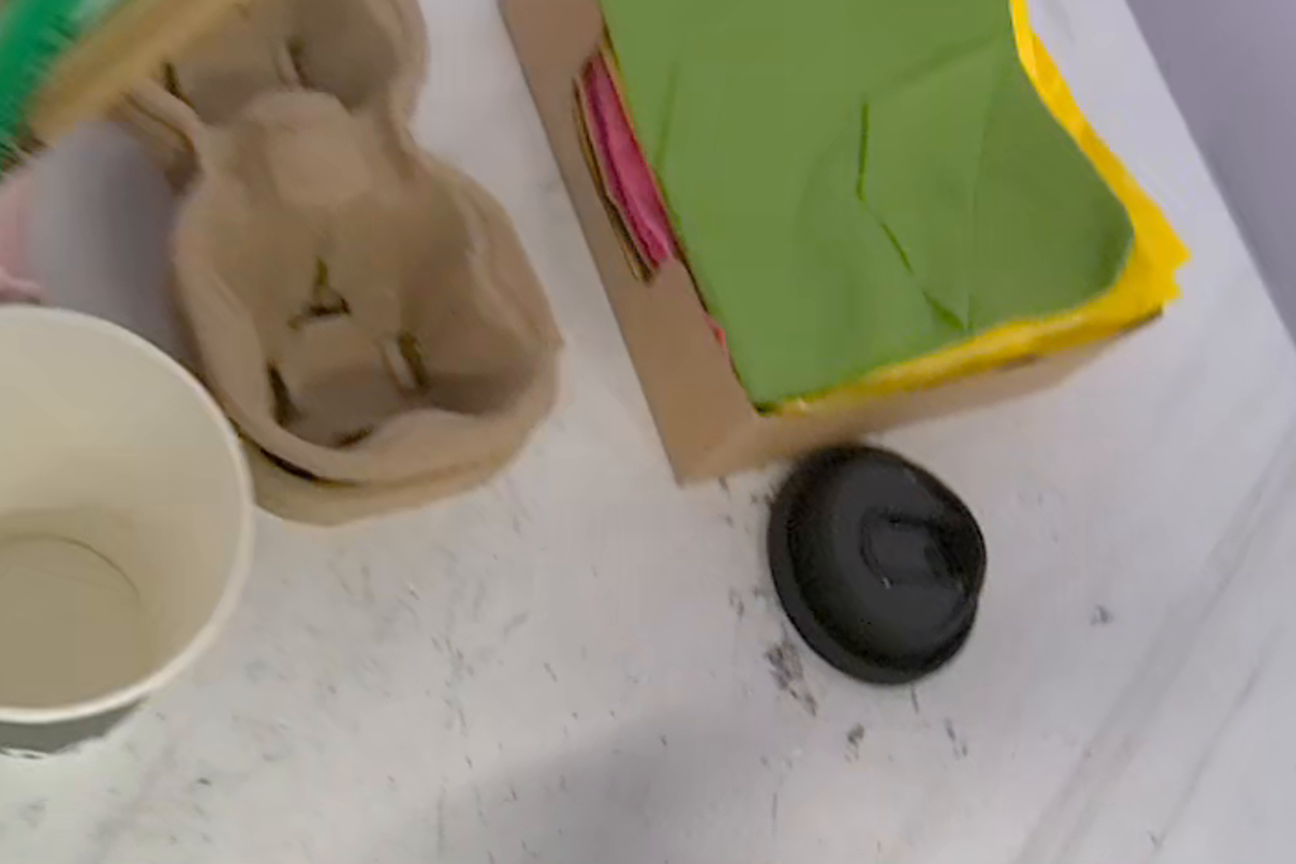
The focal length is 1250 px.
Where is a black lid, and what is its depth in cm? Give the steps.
Position in the image: (874, 536)
Edge pixels: (774, 502), (971, 625)
Apparent span = sqrt((971 - 774)^2 + (625 - 502)^2) = 232 px
Real span: about 8.5 cm
Distance from the camera = focal length * real span / apparent span = 1250 * 8.5 / 232 = 45.8 cm
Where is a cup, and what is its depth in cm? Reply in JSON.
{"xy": [24, 458], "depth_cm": 32.7}
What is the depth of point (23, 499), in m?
0.346
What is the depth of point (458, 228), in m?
0.388
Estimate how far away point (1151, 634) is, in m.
0.520
